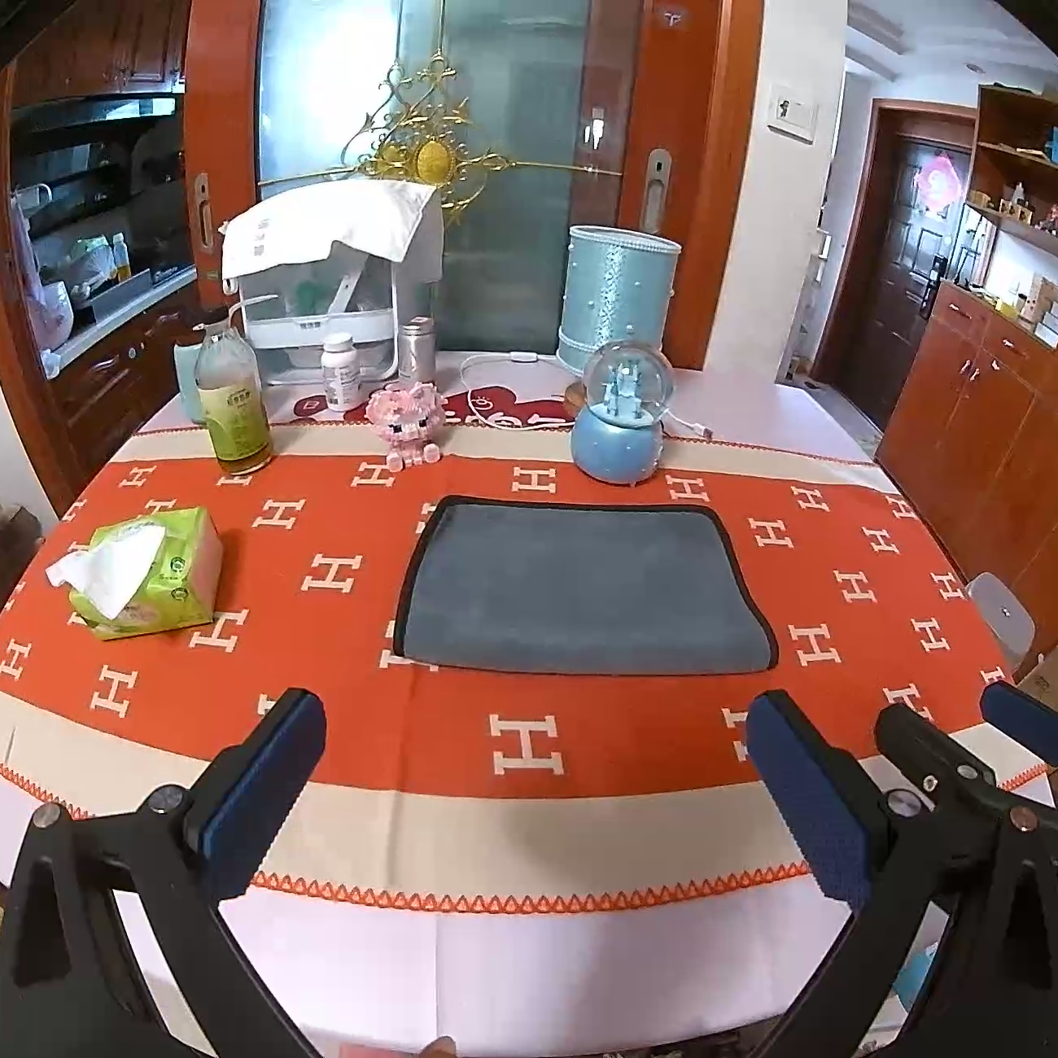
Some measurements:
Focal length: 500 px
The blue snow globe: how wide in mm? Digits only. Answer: 84
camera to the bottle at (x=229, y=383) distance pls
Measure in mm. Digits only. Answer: 438
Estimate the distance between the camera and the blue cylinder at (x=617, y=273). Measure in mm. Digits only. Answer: 502
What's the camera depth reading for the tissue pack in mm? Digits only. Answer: 325
